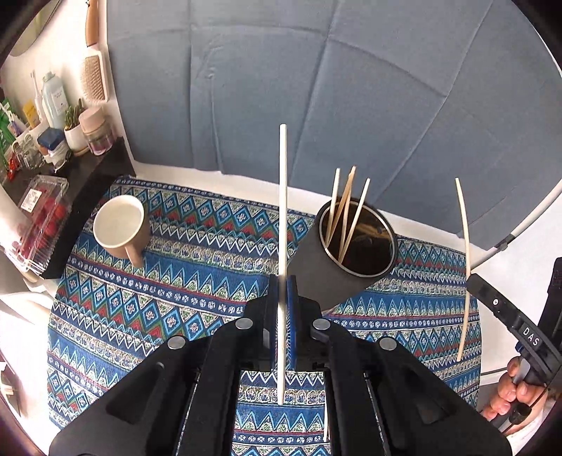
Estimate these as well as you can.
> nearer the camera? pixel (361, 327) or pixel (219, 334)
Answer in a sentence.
That would be pixel (219, 334).
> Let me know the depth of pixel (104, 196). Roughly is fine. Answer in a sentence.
It's 35 cm away.
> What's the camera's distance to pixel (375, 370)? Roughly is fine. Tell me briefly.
About 6 cm.
